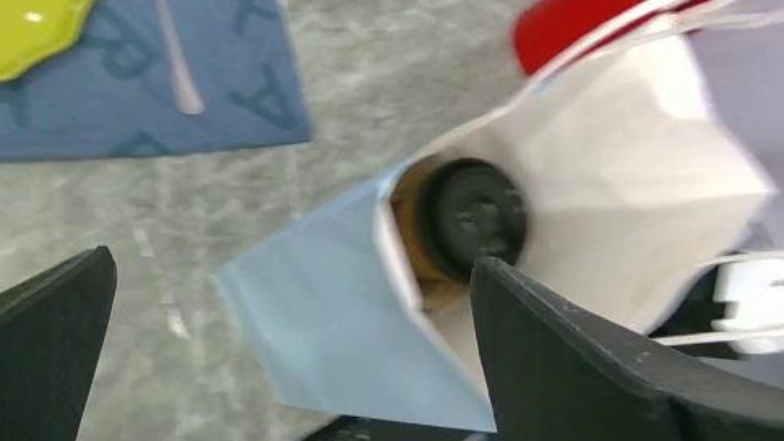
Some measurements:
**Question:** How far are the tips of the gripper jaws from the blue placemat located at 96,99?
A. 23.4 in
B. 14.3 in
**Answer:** B

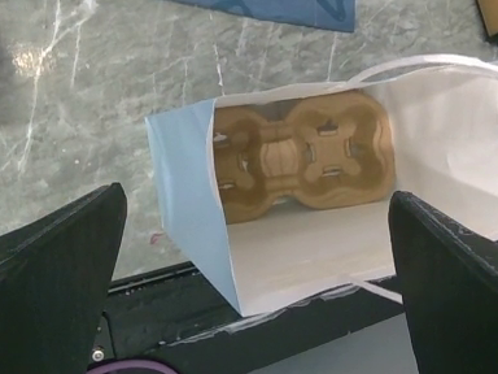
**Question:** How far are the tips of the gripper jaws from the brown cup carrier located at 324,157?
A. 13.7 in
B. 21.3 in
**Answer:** A

